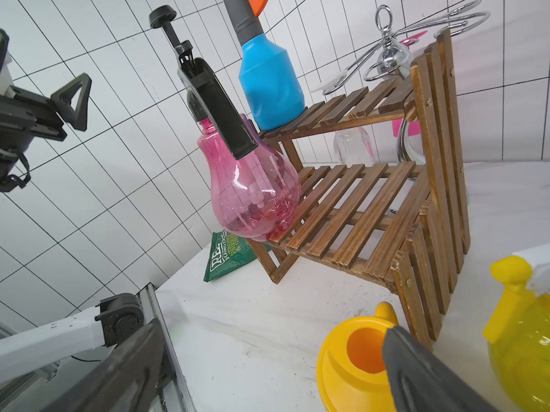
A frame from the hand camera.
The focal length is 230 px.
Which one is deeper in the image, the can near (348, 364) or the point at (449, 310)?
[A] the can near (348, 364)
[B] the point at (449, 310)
B
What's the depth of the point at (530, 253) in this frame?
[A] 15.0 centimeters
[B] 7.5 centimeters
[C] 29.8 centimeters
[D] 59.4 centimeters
A
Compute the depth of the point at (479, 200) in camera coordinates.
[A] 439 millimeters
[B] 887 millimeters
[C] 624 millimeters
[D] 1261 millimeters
A
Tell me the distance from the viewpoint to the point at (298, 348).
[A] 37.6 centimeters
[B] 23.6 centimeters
A
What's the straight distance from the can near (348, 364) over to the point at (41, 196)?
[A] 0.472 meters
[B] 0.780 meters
B
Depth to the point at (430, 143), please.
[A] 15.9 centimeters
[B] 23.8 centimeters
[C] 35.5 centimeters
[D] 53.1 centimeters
B
